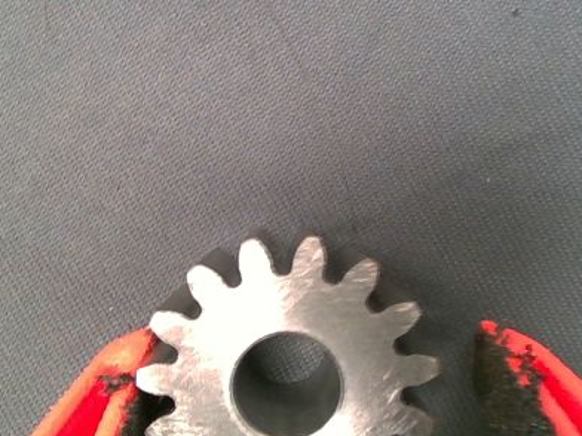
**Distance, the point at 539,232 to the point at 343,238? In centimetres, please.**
about 3.6 cm

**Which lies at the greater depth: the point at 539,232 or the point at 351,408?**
the point at 539,232

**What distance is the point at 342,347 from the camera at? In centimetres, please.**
about 7.9 cm

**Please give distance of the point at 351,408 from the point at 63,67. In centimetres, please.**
about 7.6 cm

